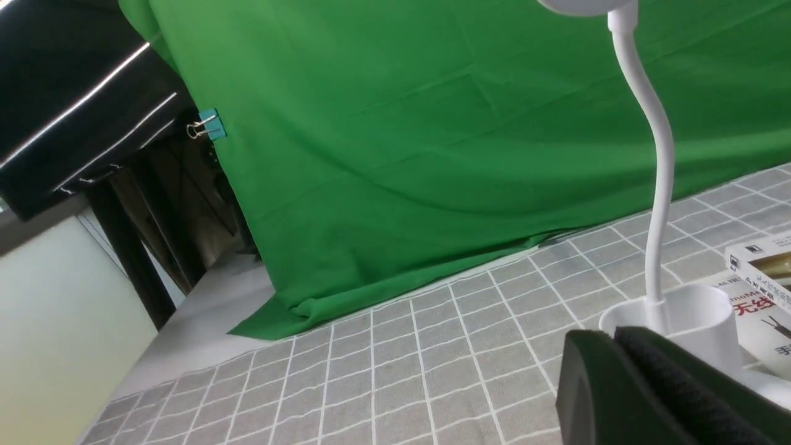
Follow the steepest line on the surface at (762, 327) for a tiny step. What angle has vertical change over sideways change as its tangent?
1°
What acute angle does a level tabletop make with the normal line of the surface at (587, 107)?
2°
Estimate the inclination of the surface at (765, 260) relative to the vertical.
86°
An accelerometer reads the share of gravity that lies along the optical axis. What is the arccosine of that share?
72°
